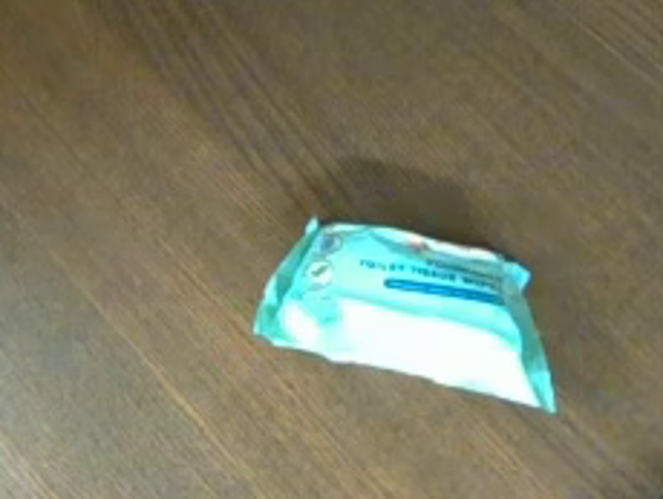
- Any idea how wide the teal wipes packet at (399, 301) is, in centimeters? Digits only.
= 5.9
